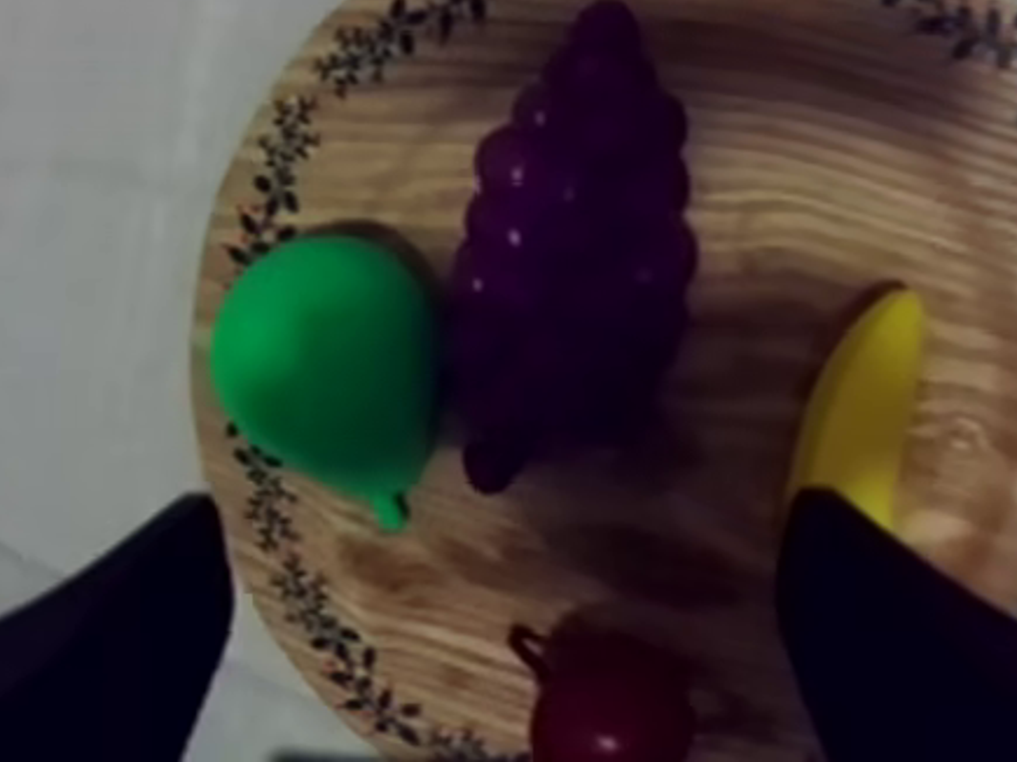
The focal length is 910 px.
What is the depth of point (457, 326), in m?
0.228
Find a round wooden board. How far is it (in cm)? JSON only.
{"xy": [992, 234], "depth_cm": 22.9}
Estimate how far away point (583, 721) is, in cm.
22.7
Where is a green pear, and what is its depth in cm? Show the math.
Pixel: (326, 363)
Endpoints: (281, 464), (405, 263)
Size in the image = sqrt((405 - 281)**2 + (464 - 263)**2) = 236 px
Physical size ~ 6.5 cm
Depth = focal length * physical size / size in the image = 910 * 6.5 / 236 = 25.1 cm
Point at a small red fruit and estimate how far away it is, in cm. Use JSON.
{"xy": [606, 697], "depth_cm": 23.0}
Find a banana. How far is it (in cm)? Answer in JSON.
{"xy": [863, 410], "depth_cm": 21.9}
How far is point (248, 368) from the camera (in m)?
0.229
